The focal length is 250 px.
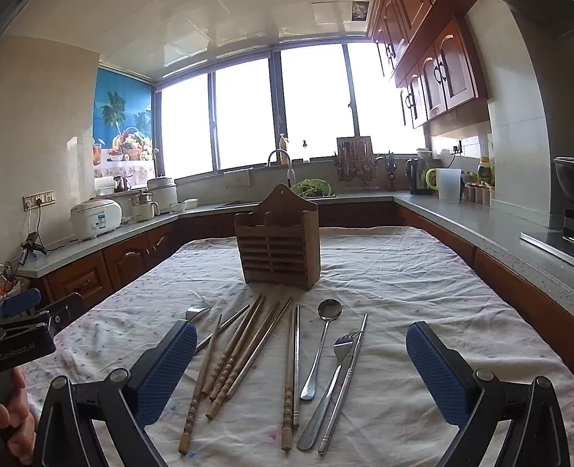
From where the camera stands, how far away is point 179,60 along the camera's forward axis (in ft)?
6.249

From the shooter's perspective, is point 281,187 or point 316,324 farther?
point 281,187

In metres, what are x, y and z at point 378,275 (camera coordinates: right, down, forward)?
(0.175, 0.078, 0.450)

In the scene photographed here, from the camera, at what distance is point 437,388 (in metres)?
0.067

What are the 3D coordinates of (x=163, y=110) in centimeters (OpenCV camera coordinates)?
(-137.7, -137.5, 228.0)

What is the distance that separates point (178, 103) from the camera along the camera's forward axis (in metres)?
2.239

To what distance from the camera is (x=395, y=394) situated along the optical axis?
18.0cm

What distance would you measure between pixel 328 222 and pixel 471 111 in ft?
3.414

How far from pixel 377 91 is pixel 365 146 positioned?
70.1 centimetres

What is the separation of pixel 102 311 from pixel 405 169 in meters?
1.929

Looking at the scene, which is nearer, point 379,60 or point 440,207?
point 440,207

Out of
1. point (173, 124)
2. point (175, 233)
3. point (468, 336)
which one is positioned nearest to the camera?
point (468, 336)

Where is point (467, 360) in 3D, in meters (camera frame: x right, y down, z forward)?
(0.192, 0.133, 0.188)

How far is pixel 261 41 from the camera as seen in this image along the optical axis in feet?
6.055

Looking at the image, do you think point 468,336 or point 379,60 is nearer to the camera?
point 468,336

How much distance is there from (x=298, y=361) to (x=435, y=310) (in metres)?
0.207

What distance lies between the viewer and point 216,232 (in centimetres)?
162.6

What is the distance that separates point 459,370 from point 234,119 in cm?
249.9

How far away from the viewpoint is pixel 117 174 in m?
1.783

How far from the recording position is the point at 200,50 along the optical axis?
1812mm

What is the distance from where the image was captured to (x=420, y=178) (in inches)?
53.14

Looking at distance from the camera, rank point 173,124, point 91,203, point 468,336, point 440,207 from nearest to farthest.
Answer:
point 468,336 < point 440,207 < point 91,203 < point 173,124

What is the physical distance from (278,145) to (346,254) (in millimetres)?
1774
